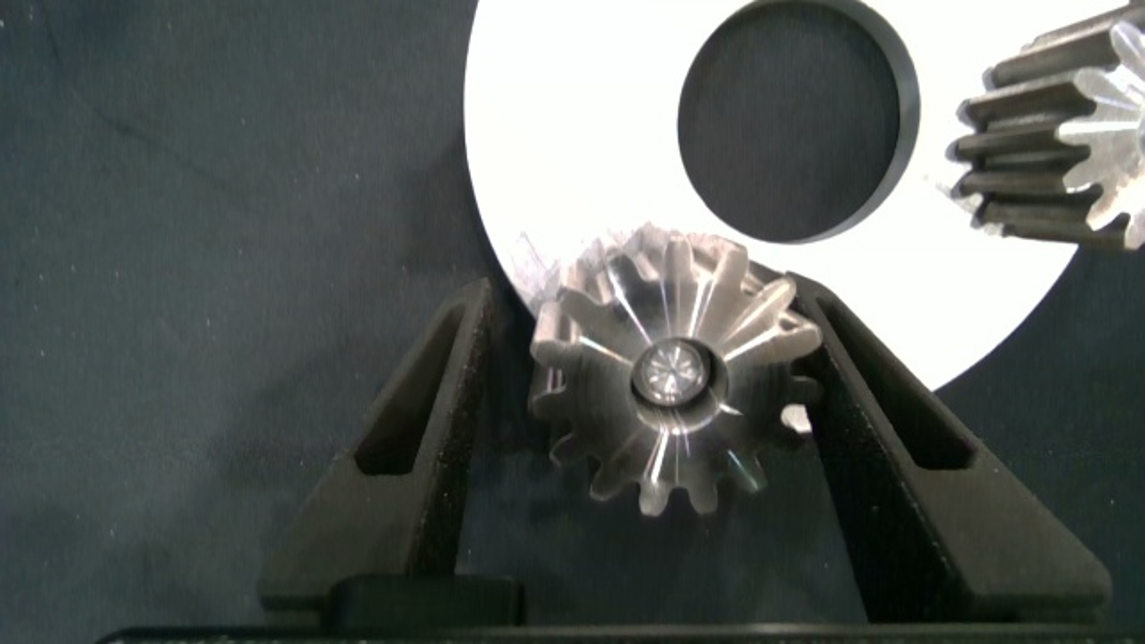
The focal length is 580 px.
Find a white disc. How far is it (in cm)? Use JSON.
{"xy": [573, 145], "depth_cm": 11.7}
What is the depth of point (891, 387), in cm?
9.2
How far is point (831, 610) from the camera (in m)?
0.151
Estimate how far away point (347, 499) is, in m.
0.073
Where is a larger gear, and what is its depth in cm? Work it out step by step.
Position in the image: (671, 387)
Edge pixels: (534, 353), (815, 395)
Span in pixels = sqrt((815 - 534)**2 + (395 - 353)**2) = 284 px
Real span ~ 4.8 cm
Depth = focal length * real span / span in pixels = 580 * 4.8 / 284 = 9.8 cm
